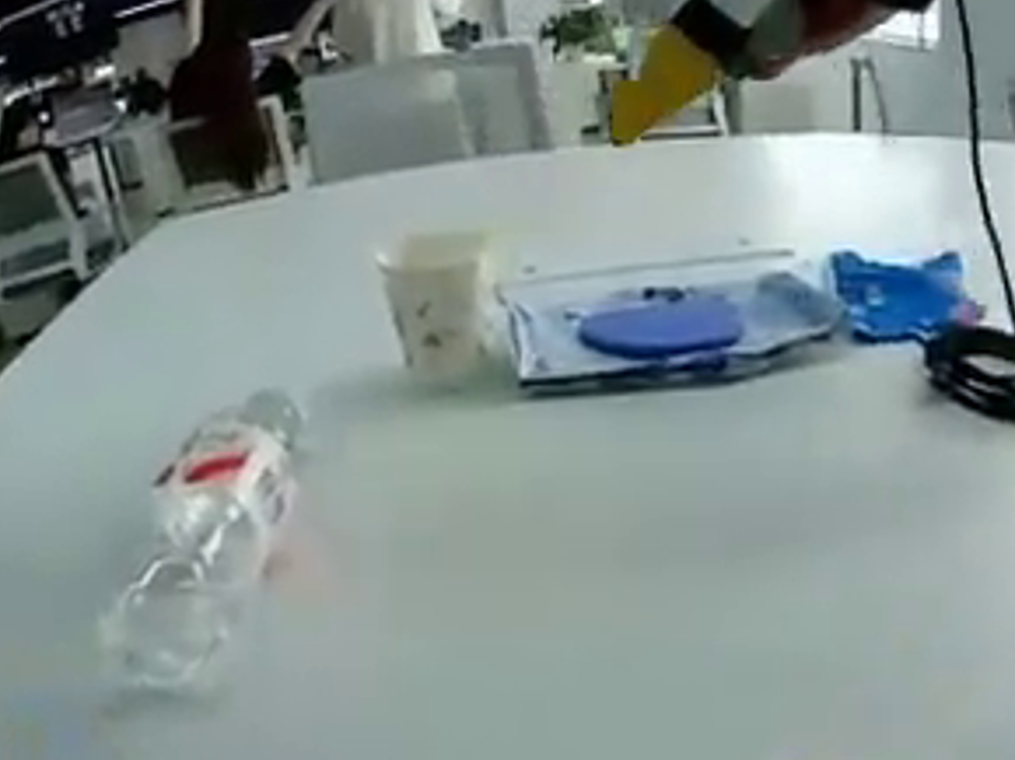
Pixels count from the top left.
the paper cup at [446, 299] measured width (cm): 6.0
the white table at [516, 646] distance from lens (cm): 26.6
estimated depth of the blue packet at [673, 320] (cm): 46.3
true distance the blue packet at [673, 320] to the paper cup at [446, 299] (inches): 6.2
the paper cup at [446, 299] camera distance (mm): 404
